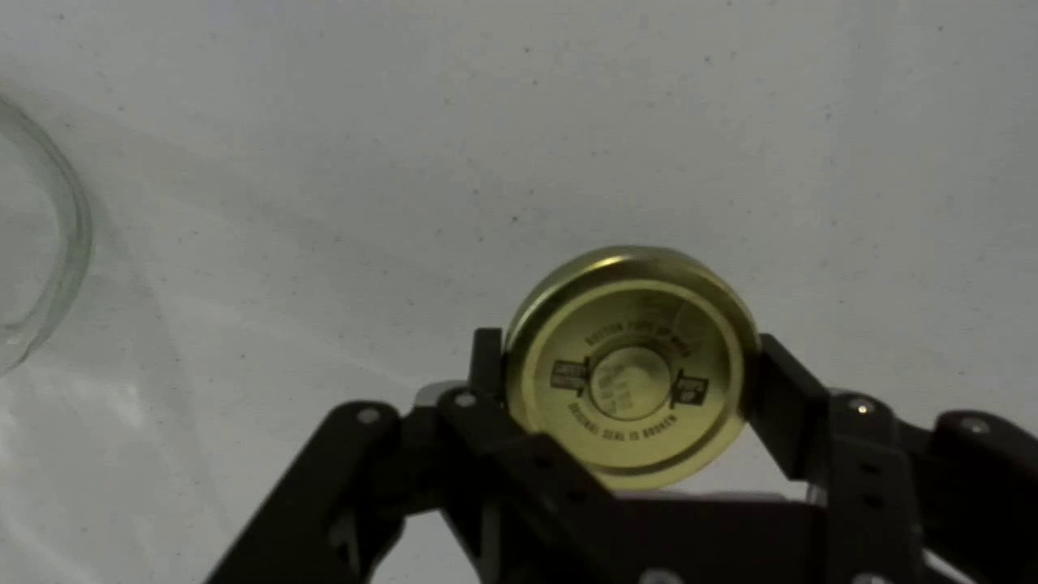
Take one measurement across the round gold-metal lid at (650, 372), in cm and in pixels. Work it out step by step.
Real size ≈ 6.4 cm
Opposite edges: (534, 290), (737, 433)
Apparent size = √((737 - 534)² + (433 - 290)²) = 248 px
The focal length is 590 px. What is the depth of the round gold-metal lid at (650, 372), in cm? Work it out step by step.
Distance = focal length · real size / apparent size = 590 · 6.4 / 248 = 15.2 cm
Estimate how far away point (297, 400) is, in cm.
20.7
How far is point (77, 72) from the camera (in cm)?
15.9
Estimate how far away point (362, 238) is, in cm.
18.4
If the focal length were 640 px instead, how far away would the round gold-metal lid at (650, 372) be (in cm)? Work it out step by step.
Distance = focal length · real size / apparent size = 640 · 6.4 / 248 = 16.5 cm
